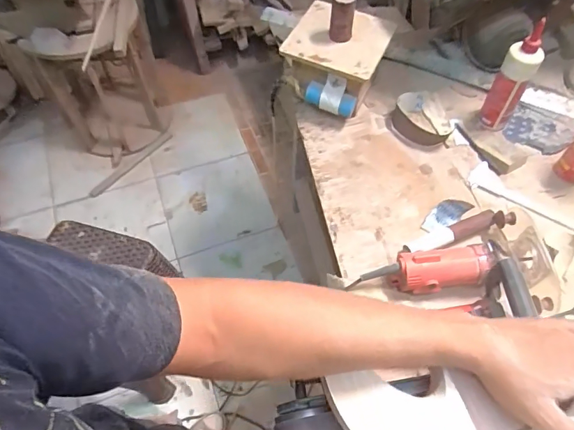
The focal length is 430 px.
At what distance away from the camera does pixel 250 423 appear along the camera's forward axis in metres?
1.237

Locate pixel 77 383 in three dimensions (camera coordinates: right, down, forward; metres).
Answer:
(-0.129, 0.104, 0.265)

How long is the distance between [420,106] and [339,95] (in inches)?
7.90

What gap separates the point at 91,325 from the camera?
0.827 ft

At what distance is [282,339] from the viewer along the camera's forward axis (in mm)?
333

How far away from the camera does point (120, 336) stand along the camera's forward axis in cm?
26.4

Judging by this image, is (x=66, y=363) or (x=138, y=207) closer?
(x=66, y=363)

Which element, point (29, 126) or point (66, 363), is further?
point (29, 126)

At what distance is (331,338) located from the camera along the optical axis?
1.112 ft

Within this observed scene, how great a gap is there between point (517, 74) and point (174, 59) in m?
1.606

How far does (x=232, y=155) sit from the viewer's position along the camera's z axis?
1.806 metres

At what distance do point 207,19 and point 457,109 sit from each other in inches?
45.19

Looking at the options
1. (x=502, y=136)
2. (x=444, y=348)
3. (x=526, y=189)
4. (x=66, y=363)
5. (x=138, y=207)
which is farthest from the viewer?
(x=138, y=207)

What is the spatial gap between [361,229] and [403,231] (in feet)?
0.266

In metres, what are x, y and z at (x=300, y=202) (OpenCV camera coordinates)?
(0.060, -0.051, 1.821)

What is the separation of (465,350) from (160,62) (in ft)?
6.750

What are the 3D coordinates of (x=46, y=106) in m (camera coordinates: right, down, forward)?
(-0.970, -0.437, 1.801)

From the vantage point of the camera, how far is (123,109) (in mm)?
1845

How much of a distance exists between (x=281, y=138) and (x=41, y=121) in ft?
3.143

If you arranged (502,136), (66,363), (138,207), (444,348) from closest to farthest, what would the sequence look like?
(66,363) < (444,348) < (502,136) < (138,207)

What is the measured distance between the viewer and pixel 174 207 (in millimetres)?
1655

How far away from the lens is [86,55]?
4.484 feet

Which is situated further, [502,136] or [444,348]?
[502,136]
